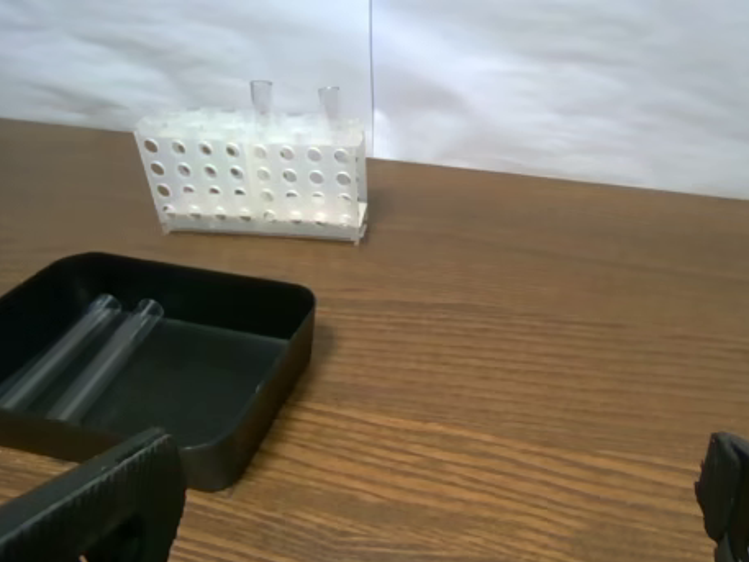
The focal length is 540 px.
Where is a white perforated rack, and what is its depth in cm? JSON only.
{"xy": [254, 172], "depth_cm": 44.2}
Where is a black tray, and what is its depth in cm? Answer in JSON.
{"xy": [204, 382], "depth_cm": 32.6}
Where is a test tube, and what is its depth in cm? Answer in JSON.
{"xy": [94, 377], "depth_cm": 32.1}
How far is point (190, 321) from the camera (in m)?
0.368
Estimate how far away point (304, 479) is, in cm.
27.5
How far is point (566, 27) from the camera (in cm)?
51.7
